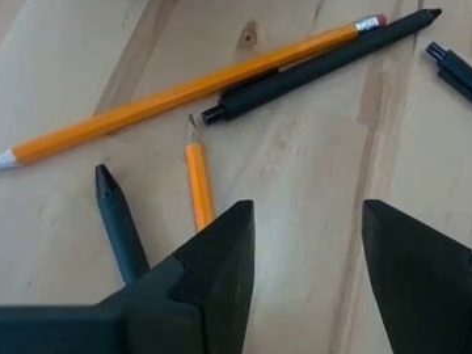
Lining up the fingers on the long orange pencil at pixel x=177, y=96 means moving them 0.048 m left and 0.015 m up.
Along the tool axis, the short orange pencil at pixel x=198, y=182 sits beyond the tool tip by 0.054 m.
Only counting the approach direction, the long orange pencil at pixel x=177, y=96 is forward of the fingertip plane by 0.073 m.
